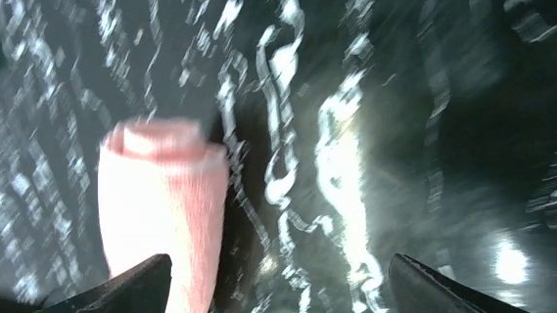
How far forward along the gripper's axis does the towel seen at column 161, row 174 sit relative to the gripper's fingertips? 6.7 centimetres
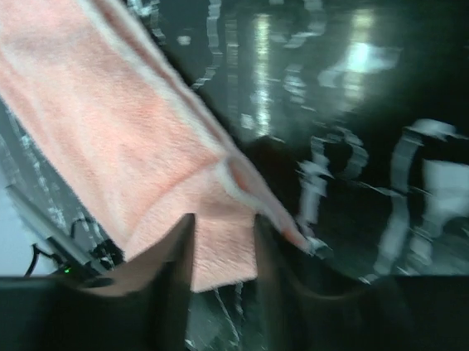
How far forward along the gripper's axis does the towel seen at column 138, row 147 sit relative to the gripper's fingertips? 5.1 centimetres
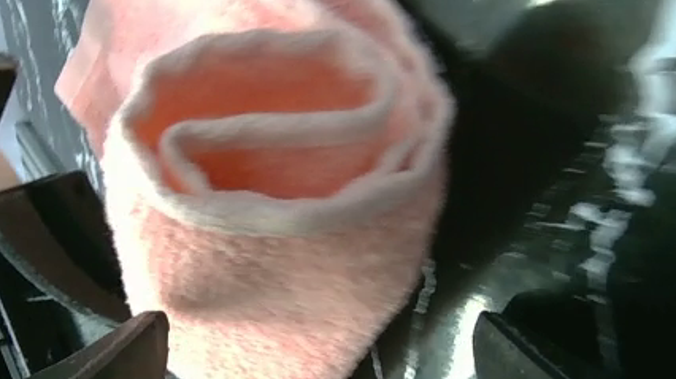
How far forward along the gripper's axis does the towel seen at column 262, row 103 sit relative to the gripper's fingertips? 2.7 centimetres
